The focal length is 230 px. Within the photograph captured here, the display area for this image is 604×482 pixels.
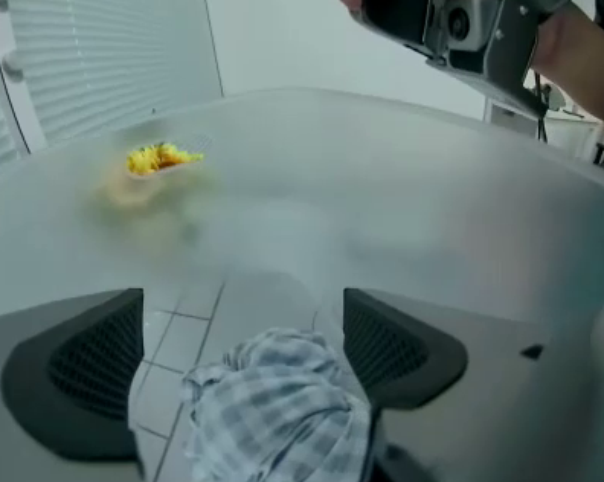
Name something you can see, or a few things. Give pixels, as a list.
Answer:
- checked cloth [272, 455]
- white table [447, 226]

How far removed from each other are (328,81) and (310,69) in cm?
12.0

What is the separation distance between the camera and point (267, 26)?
32.44 inches

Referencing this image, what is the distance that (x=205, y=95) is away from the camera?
31.42 inches

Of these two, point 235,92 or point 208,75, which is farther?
point 235,92

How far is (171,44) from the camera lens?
488 millimetres

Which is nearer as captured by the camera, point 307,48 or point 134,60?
point 134,60

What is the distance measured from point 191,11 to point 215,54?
0.303 meters

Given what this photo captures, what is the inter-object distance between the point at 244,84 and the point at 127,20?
2.613 ft

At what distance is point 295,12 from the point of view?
80.0 cm

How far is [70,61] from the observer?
0.184m

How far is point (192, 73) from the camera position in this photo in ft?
2.188

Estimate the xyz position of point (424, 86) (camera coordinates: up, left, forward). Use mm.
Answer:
(797, -724, 1054)

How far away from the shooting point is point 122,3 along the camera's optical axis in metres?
0.241

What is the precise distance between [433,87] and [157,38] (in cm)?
135.7

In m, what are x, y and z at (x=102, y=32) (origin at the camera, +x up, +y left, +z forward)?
(0.407, 0.389, 0.225)

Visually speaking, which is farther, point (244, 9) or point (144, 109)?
point (244, 9)

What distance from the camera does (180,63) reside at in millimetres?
565
